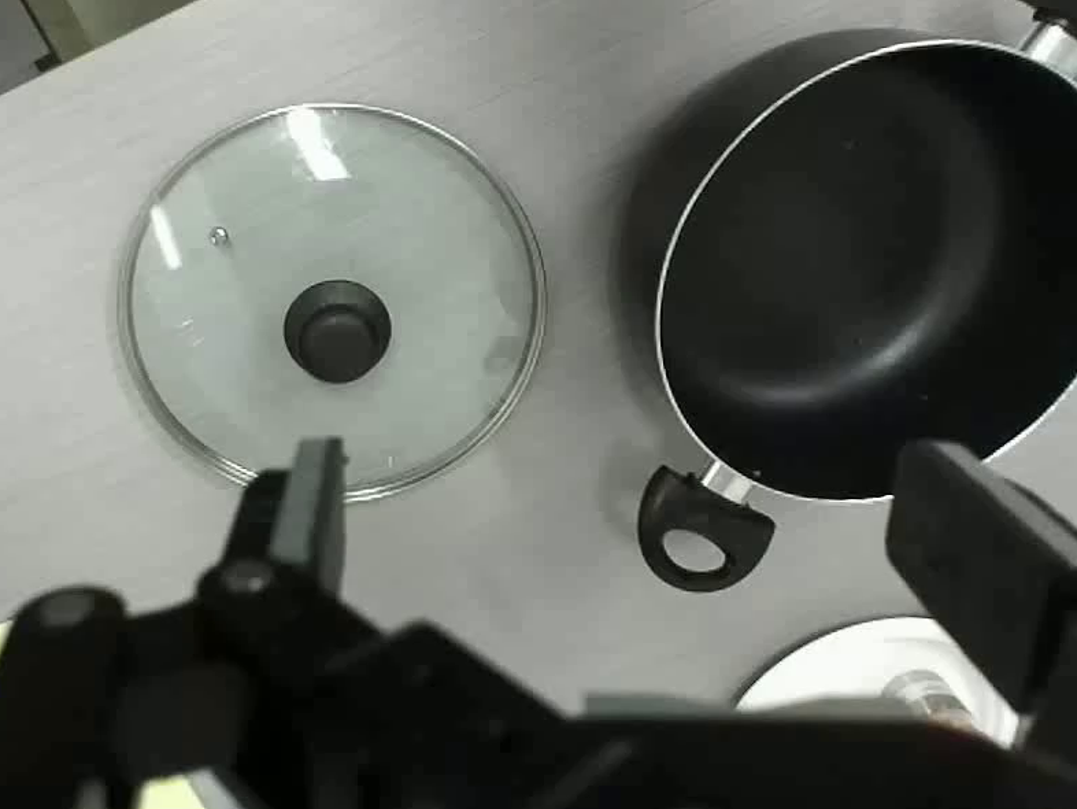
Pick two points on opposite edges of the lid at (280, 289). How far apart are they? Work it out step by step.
Actual size ~ 24.7 cm
Opposite edges: (127, 262), (541, 335)
Size in pixels = sqrt((541 - 127)**2 + (335 - 262)**2) = 420 px
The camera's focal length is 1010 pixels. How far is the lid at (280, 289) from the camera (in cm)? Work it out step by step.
Depth = focal length * actual size / size in pixels = 1010 * 24.7 / 420 = 59.4 cm
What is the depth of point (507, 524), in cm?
67.1
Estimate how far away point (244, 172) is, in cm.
56.1
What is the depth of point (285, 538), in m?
0.127
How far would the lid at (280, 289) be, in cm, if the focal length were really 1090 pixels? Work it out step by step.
Depth = focal length * actual size / size in pixels = 1090 * 24.7 / 420 = 64.1 cm
